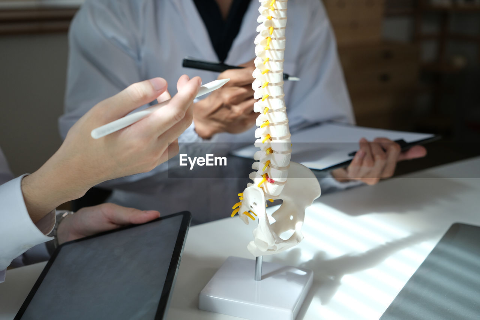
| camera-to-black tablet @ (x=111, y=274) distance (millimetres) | 689 |
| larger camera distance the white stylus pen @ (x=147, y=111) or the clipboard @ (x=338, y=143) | clipboard |
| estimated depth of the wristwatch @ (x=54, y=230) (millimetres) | 831 |
